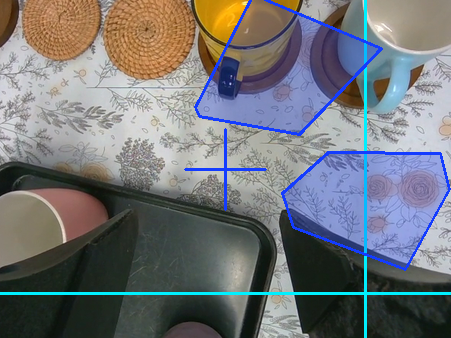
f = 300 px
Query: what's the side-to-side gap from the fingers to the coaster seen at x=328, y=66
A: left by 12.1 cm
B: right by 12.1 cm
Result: B
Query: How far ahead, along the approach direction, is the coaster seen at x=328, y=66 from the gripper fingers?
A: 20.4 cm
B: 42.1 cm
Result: A
